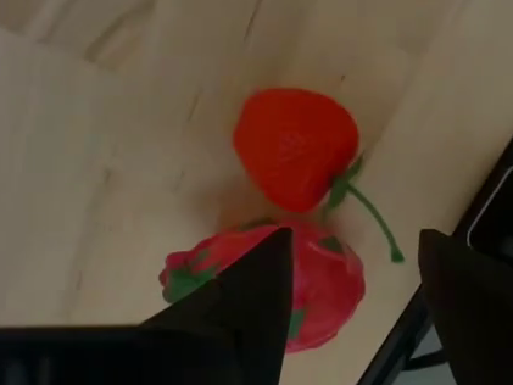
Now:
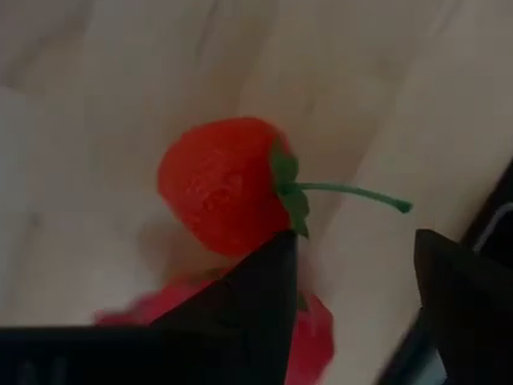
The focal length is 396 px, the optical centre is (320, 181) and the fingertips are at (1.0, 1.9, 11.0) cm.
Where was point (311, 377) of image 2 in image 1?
[344, 311]
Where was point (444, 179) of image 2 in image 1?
[459, 141]
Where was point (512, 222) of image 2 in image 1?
out of view
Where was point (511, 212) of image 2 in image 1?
out of view
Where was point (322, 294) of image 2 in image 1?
[352, 244]
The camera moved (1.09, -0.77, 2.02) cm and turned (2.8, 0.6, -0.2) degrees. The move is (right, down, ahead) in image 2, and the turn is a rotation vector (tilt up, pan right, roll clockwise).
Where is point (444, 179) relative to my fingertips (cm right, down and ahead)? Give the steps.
Match in image 1: (459, 141)
Lens distortion: small
With the camera's turn undone = (459, 141) rotated by (-2.8, -0.6, 0.2) degrees = (454, 161)
Disparity in y = 161 - 179 = -18 px
Pixels from centre = 161 - 181 = -20 px
Depth = (focal length × move down - pixels from centre × move ahead) / disparity = (396 × (-0.77) - (-20) × 2.02) / (-18) = (-304.92 - (-40.4)) / (-18) = -264.52 / (-18) = 14.7 cm
Right of the camera = (x - centre x) × depth / focal length = (444 - 320) × 14.7 / 396 = 4.6 cm
Down from the camera = (y - centre y) × depth / focal length = (179 - 181) × 14.7 / 396 = -0.1 cm
Offset = (right, down, depth) - fingertips = (4.6, -0.1, 14.7) - (1.0, 1.9, 11.0) = (3.6, -2.0, 3.7) cm
Would the fingertips close on that exact spot? no
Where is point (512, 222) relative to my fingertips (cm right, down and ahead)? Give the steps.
Match in image 1: out of view, so can't triangulate
Depth ≈ 13.9 cm
Right of the camera = (x - centre x) × depth / focal length = (512 - 320) × 13.9 / 396 = 6.7 cm
Down from the camera = (y - centre y) × depth / focal length = (222 - 181) × 13.9 / 396 = 1.4 cm
Offset = (right, down, depth) - fingertips = (6.7, 1.4, 13.9) - (1.0, 1.9, 11.0) = (5.7, -0.5, 2.9) cm
Would the fingertips close on that exact spot? no
